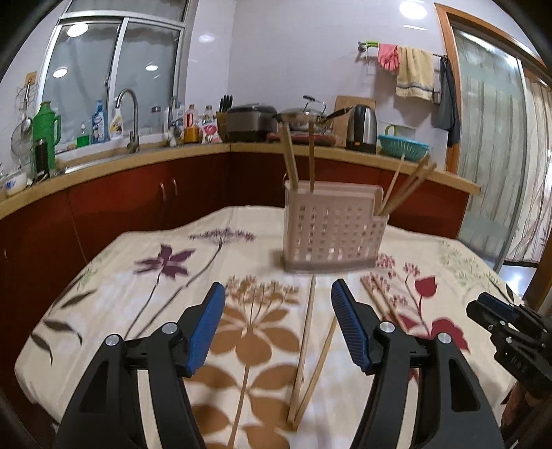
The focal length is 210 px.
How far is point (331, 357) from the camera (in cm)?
20.9
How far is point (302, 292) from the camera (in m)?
0.316
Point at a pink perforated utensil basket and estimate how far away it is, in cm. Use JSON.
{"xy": [332, 231], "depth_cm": 32.5}
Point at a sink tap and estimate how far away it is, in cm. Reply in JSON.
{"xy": [133, 145], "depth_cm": 87.4}
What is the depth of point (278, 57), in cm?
116.9
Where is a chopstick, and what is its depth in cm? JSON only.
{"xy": [284, 131], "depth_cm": 23.3}
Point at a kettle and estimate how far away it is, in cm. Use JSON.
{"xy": [363, 123], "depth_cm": 77.3}
